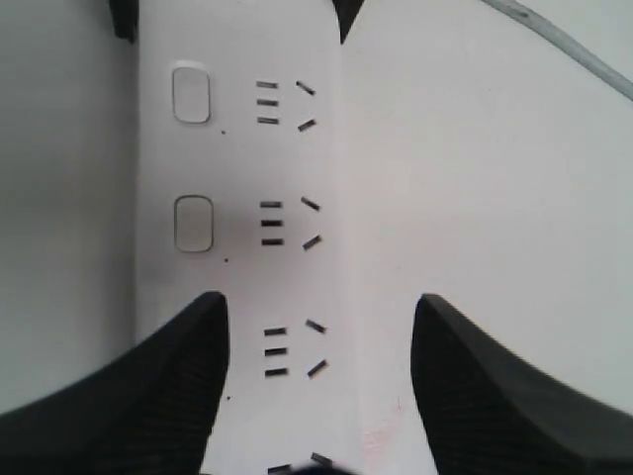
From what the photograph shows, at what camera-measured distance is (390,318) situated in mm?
208

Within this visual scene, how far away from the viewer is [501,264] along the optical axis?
0.234 meters

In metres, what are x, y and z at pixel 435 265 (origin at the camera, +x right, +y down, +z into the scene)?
(0.054, 0.022, 0.220)

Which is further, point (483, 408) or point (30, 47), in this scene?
point (30, 47)

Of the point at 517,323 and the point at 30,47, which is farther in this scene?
the point at 517,323

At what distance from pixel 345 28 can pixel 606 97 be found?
0.175 m

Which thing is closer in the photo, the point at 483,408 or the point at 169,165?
the point at 483,408

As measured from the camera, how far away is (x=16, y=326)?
15.3cm

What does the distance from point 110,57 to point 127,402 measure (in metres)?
0.143

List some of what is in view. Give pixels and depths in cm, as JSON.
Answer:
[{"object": "power strip", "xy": [287, 168], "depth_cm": 16.4}]

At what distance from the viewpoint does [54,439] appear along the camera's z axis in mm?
55

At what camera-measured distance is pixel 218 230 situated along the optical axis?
151 mm

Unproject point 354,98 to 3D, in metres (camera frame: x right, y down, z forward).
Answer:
(0.017, -0.052, 0.212)

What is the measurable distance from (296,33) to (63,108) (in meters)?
0.084

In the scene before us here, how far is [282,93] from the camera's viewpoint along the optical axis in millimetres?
167

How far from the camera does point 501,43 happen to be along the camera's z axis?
9.79 inches

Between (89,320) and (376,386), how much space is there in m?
0.113

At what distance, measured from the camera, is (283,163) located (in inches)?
6.44
